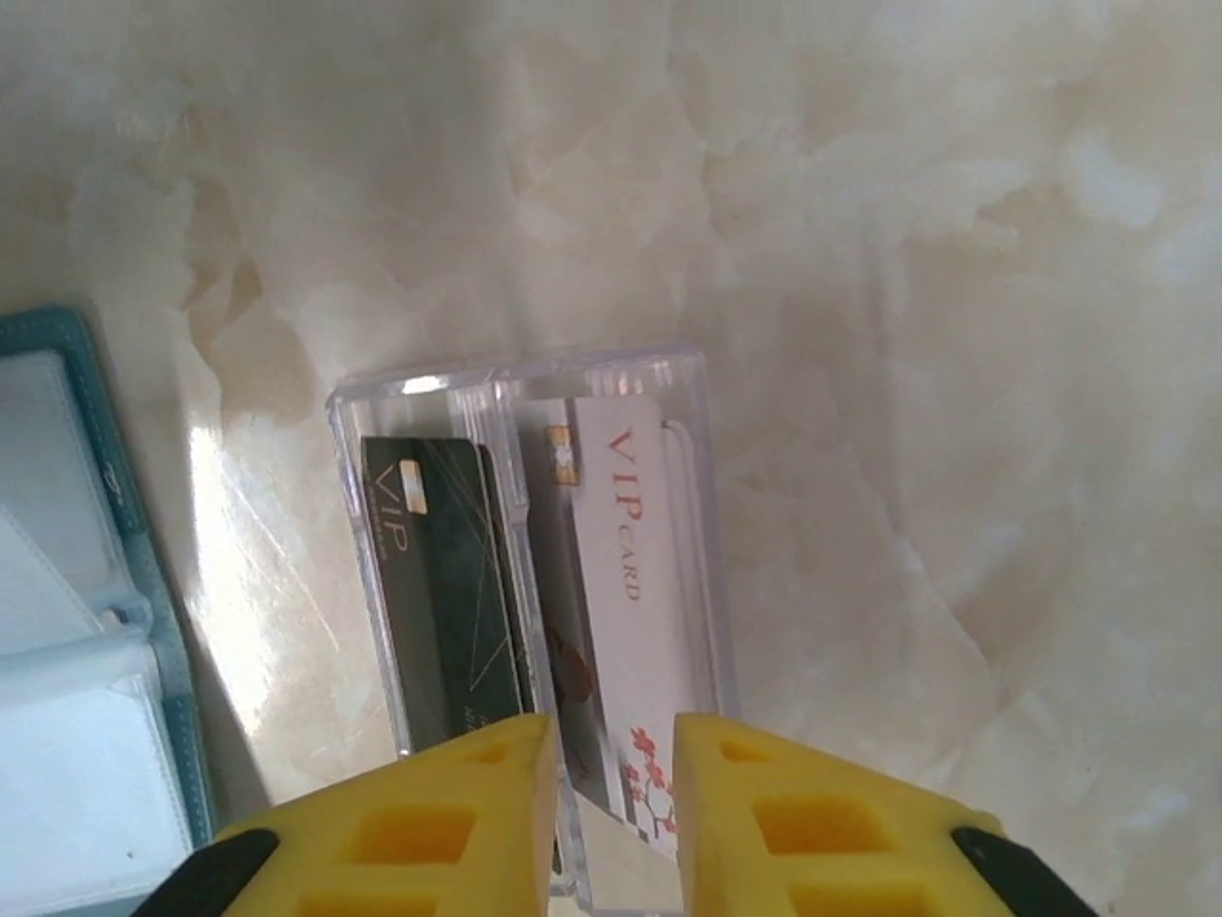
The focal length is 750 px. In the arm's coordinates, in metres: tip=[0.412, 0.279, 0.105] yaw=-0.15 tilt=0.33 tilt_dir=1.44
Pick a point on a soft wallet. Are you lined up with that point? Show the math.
Soft wallet: pixel (104, 788)
Spot straight below the gripper: (616, 634)
Error right in the image ~ -0.127 m
Error up in the image ~ -0.053 m
Image right, in the arm's axes = (cos(yaw), sin(yaw)) = (cos(-0.15), sin(-0.15)) = (0.989, -0.149)
Image up, in the arm's axes = (-sin(yaw), cos(yaw)) = (0.149, 0.989)
Move = error right * image right + error up * image up = -0.127 * (0.989, -0.149) + (-0.053) * (0.149, 0.989) = (-0.133, -0.033) m
New position = tip + move = (0.412, 0.279) + (-0.133, -0.033) = (0.279, 0.246) m
Length of the move = sqrt((-0.133)**2 + (-0.033)**2) = 0.137 m
Lined up (within 0.02 m)? 0.137 >= 0.02, so no
